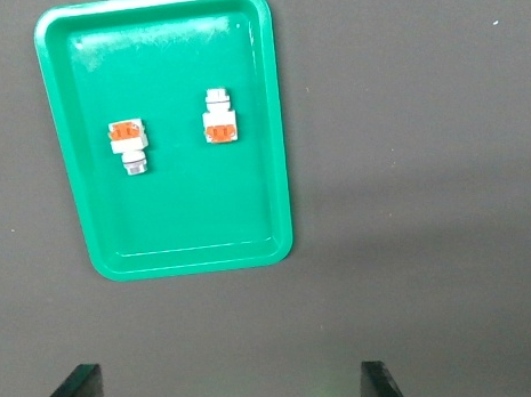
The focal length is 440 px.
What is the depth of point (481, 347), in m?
0.659
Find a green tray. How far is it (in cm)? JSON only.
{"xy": [179, 256], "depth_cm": 58.9}
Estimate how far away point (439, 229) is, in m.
0.596
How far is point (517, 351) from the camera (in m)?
0.664
